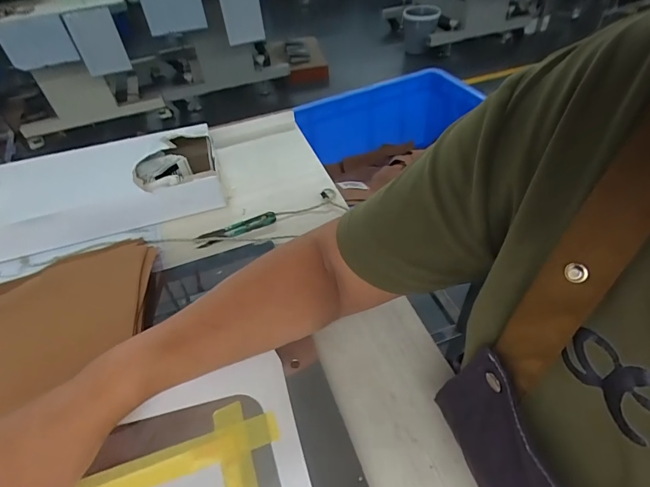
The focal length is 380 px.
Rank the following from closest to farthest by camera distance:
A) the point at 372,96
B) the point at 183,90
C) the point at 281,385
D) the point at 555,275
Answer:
the point at 555,275, the point at 281,385, the point at 372,96, the point at 183,90

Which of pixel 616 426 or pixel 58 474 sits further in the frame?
pixel 58 474

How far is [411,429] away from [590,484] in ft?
0.487

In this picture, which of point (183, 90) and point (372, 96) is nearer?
point (372, 96)

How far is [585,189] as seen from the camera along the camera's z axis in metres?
0.193

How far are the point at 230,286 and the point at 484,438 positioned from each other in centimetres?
22.2

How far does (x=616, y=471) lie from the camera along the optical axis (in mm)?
189

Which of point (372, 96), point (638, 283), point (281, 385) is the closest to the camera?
point (638, 283)

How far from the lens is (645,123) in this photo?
0.177 metres

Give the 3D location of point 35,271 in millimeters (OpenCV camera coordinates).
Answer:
(-365, 35, 479)

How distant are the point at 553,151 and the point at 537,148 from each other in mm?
14

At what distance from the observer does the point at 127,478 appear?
29.5 centimetres

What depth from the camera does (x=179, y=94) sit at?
8.576ft

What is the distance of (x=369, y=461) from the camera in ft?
1.026

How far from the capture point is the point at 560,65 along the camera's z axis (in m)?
0.216

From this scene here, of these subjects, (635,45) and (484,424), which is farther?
(484,424)

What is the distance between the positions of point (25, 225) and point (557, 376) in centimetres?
57.3

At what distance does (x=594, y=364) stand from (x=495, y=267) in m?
0.069

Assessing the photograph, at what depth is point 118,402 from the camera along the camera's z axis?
275 millimetres

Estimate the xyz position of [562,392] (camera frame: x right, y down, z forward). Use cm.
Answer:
(12.8, 8.0, 20.8)

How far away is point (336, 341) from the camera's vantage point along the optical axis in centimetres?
38.4

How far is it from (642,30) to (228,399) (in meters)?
0.367

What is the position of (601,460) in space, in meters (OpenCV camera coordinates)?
(0.138, 0.109, 0.194)
